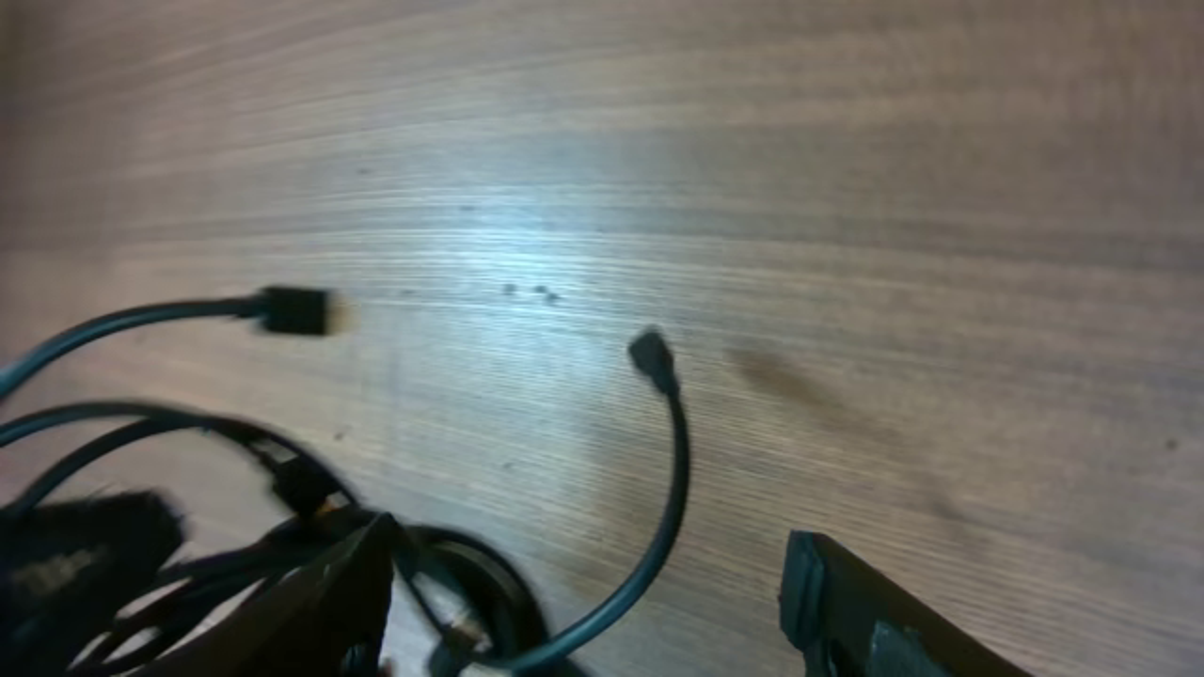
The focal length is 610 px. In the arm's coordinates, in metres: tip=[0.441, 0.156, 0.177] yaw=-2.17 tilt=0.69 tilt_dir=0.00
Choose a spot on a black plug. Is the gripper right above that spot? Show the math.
Black plug: pixel (649, 350)
Spot straight below the gripper: (779, 470)
Error right in the image: about -0.057 m
Error up in the image: about 0.053 m
Image right, in the arm's axes = (cos(yaw), sin(yaw)) = (cos(-2.17), sin(-2.17)) = (-0.564, -0.826)
Image up, in the arm's axes = (-sin(yaw), cos(yaw)) = (0.826, -0.564)
Move = error right * image right + error up * image up = -0.057 * (-0.564, -0.826) + 0.053 * (0.826, -0.564) = (0.076, 0.017) m
Goal = tip + move = (0.441, 0.156) + (0.076, 0.017) = (0.517, 0.173) m
Length of the move = sqrt(0.076^2 + 0.017^2) = 0.078 m
Lined up (within 0.02 m)? 0.078 >= 0.02, so no
